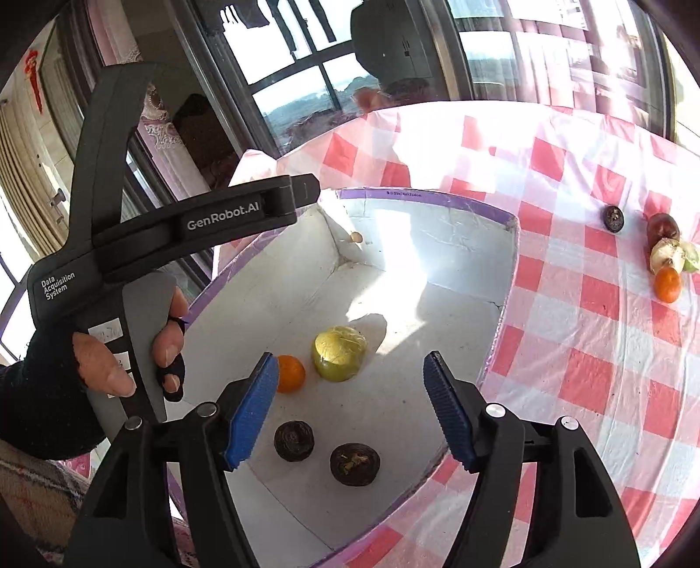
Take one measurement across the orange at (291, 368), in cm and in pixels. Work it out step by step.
Physical span ≈ 3.9 cm
Edge pixels: (291, 355), (291, 392)
Span in the image = 392 − 355 = 37 px
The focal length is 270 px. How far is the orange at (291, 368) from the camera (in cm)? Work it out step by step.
Distance = focal length × physical span ÷ span in the image = 270 × 3.9 ÷ 37 = 28.5 cm
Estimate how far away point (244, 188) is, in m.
0.10
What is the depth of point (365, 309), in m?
0.32
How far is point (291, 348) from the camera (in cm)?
32.0
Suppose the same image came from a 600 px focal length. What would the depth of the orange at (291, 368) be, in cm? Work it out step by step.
Distance = focal length × physical span ÷ span in the image = 600 × 3.9 ÷ 37 = 63.2 cm
